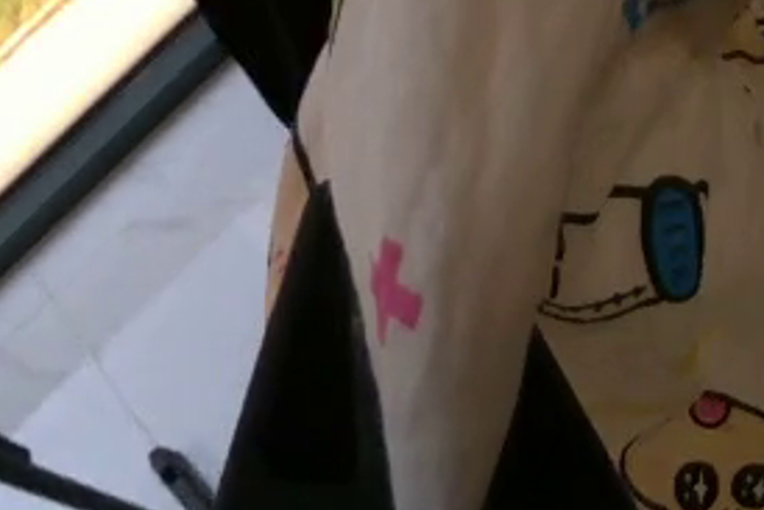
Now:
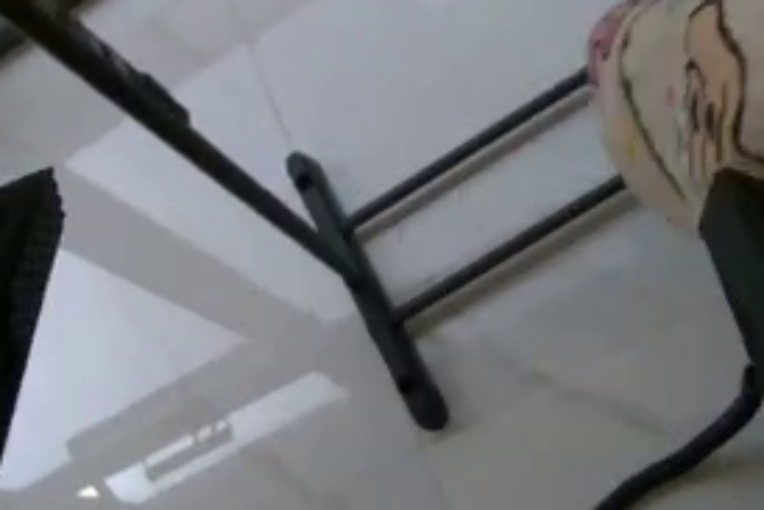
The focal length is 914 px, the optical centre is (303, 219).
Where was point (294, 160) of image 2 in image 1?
[156, 455]
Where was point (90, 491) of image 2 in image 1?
out of view
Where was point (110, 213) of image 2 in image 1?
out of view
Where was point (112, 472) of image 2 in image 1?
out of view
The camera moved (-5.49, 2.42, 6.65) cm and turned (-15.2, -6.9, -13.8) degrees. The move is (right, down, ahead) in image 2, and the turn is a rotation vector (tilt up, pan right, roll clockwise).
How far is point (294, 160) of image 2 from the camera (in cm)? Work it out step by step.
Same point in image 1: (156, 455)
Lens distortion: small
Corrected for the turn = (156, 455) rotated by (15.2, 6.9, 13.8) degrees = (248, 181)
Disparity in x = 248 - 294 = -46 px
Pixels from centre = 248 - 303 = -55 px
Depth = (focal length * move right - pixels from centre * move ahead) / disparity = (914 * (-5.49) - (-55) * 6.65) / (-46) = (-5017.86 - (-365.75)) / (-46) = -4652.11 / (-46) = 101.1 cm
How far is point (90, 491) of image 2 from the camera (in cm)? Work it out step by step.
Same point in image 1: out of view, so can't triangulate
Depth ~ 98.3 cm
